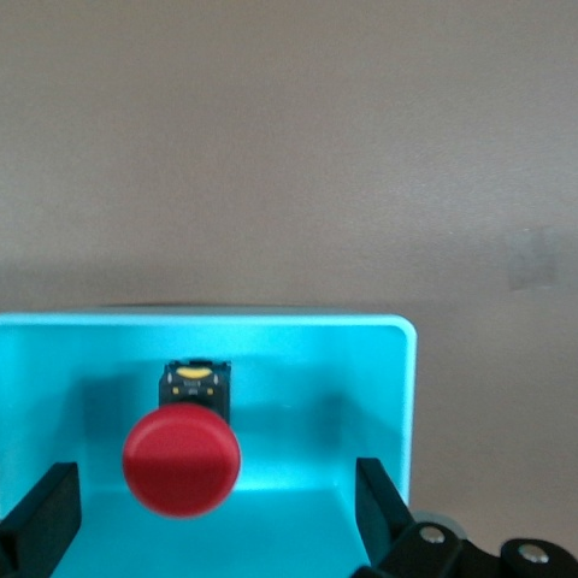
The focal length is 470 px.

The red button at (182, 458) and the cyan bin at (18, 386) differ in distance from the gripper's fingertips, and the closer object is the red button.
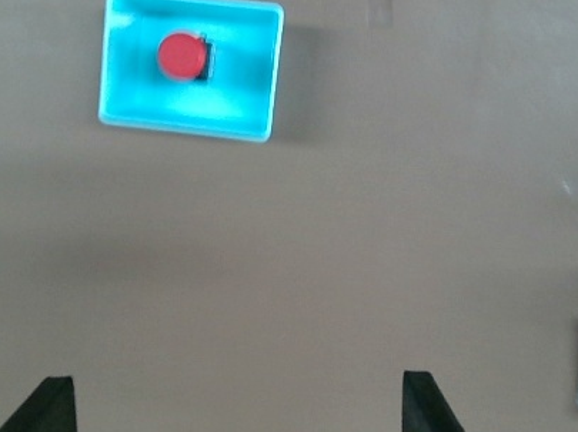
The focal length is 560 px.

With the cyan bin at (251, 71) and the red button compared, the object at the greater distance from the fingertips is the cyan bin.
